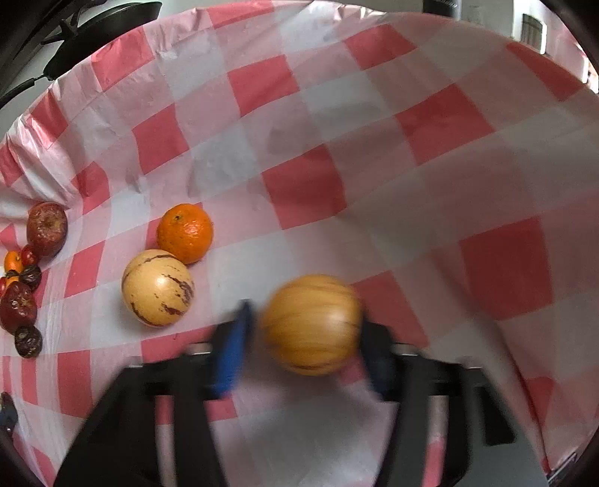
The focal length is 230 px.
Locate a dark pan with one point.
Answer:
(100,33)

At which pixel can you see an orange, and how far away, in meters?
(185, 232), 0.130 meters

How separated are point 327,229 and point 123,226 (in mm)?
192

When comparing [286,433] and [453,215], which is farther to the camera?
[453,215]

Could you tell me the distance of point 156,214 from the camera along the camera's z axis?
0.181 meters

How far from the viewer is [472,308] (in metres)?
0.120

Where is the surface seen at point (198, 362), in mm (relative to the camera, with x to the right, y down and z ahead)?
(-37, 41, 69)

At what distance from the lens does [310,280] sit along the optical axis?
0.098 meters

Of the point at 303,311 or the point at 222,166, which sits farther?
the point at 222,166

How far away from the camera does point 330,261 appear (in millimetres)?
148

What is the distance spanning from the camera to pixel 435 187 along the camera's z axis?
119 mm

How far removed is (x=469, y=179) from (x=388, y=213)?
0.060 metres

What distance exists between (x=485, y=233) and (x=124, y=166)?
312mm

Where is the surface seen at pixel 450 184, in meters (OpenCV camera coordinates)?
(0.088, -0.038, 0.111)

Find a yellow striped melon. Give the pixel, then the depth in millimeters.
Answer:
(312,324), 84 millimeters

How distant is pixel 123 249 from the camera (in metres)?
0.160

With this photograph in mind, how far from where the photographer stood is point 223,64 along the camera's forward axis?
5.77 inches

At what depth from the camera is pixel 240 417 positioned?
9.2 centimetres

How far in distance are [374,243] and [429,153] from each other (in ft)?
0.236

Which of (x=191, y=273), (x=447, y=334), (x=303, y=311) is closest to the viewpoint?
(x=303, y=311)
